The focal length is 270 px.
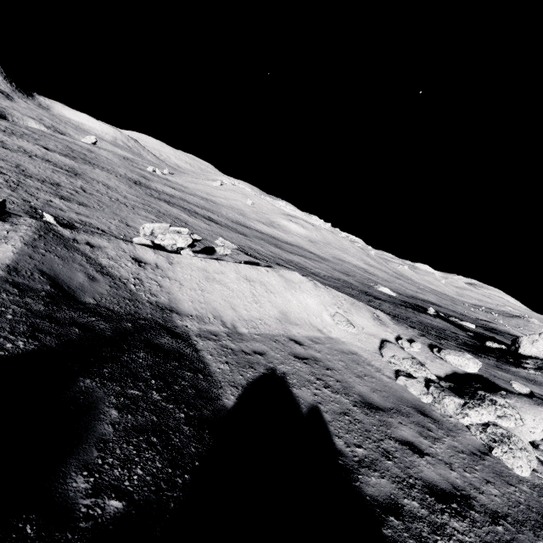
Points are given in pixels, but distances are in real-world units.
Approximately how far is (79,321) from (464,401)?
9901 millimetres

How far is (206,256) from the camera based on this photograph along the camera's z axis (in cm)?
1557

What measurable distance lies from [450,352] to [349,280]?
53792 millimetres

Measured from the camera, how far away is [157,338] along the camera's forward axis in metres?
5.98

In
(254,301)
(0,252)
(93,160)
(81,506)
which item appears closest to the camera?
(81,506)

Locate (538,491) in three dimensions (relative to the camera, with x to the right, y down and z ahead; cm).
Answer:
(560, 462, 570)

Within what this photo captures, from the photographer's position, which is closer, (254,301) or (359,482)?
(359,482)

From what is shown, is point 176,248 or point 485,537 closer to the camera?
point 485,537

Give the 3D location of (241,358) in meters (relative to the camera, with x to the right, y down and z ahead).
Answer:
(-0.75, 2.17, 6.79)

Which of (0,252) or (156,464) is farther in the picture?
(0,252)

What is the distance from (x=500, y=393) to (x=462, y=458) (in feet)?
11.8

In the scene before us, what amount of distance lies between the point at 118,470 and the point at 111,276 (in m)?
5.61

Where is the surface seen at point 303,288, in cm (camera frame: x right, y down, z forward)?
(146, 80, 1249)

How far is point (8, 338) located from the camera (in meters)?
3.76

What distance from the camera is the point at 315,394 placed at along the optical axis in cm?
634

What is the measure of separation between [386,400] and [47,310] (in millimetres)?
7915

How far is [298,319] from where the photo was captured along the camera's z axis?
10508mm

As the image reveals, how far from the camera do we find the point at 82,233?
829 centimetres

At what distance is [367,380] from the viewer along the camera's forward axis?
802 centimetres

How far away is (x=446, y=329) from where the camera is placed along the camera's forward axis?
37594mm

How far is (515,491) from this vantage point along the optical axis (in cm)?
545

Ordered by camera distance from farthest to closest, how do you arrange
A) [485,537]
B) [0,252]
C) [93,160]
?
1. [93,160]
2. [0,252]
3. [485,537]

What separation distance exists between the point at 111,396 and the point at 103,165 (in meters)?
94.1
